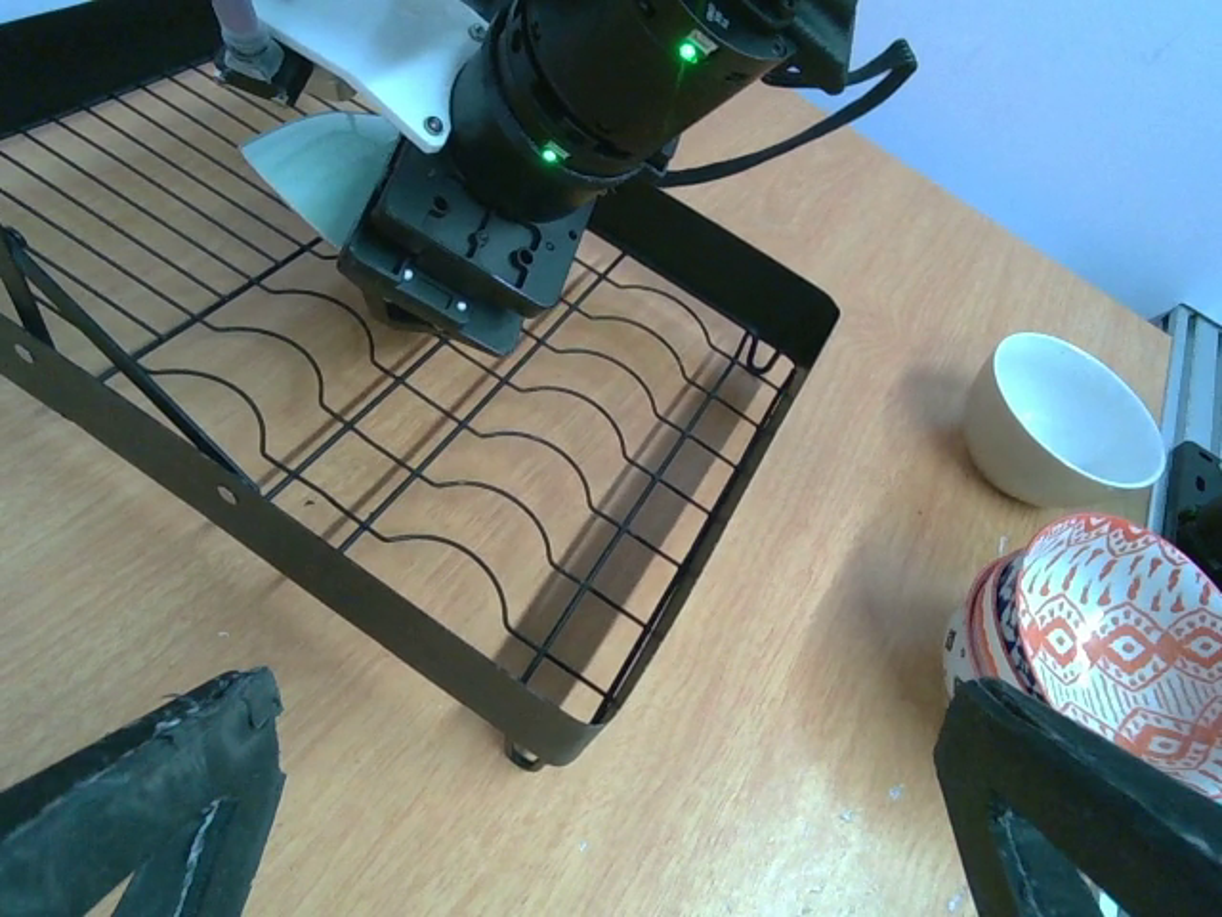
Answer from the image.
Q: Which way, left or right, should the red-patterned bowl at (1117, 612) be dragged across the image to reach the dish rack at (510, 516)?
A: left
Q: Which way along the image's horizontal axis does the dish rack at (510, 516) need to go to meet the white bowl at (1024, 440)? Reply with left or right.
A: right
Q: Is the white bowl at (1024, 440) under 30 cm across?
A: yes
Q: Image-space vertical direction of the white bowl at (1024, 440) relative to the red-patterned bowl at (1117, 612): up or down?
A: up
